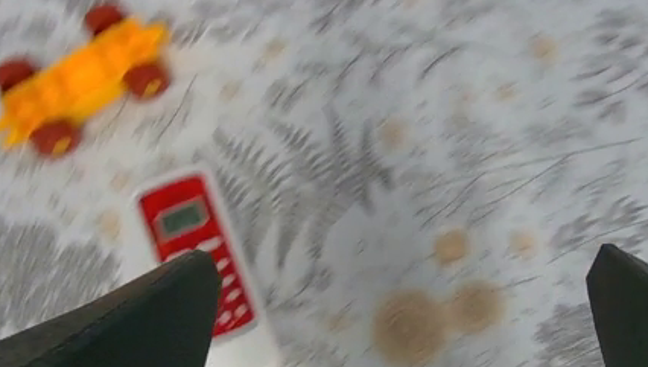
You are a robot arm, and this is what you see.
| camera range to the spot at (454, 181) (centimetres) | 41 |
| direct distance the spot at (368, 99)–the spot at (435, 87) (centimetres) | 4 |
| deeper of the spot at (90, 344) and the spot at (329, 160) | spot at (329, 160) |
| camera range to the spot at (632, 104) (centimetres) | 41 |
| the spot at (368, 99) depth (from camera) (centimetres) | 42 |
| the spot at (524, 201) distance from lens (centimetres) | 40 |
